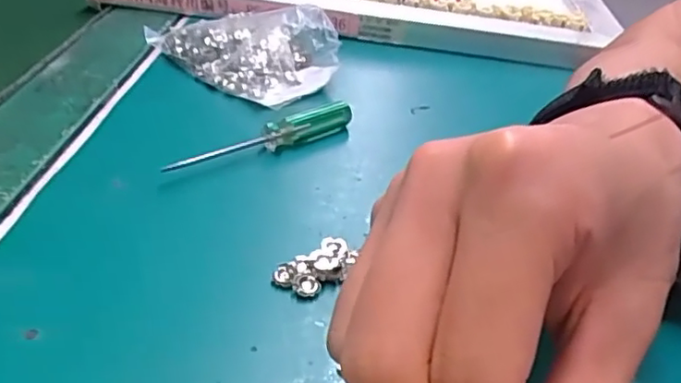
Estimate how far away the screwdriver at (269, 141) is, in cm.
31.8
